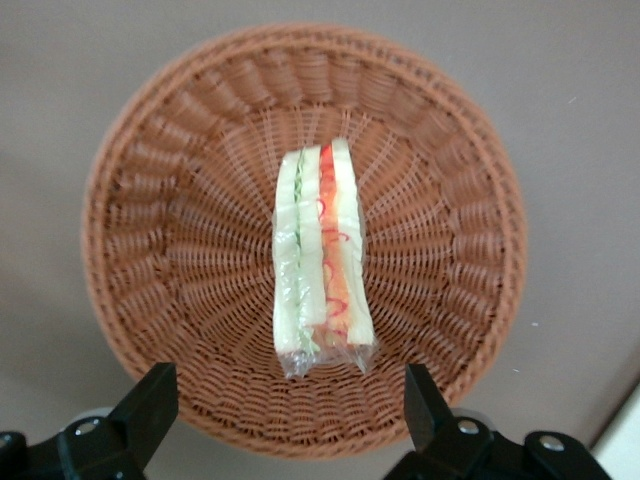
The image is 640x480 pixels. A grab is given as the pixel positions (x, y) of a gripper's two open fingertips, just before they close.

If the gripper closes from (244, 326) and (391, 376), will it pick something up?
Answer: Yes

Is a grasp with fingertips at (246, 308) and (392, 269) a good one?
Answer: Yes

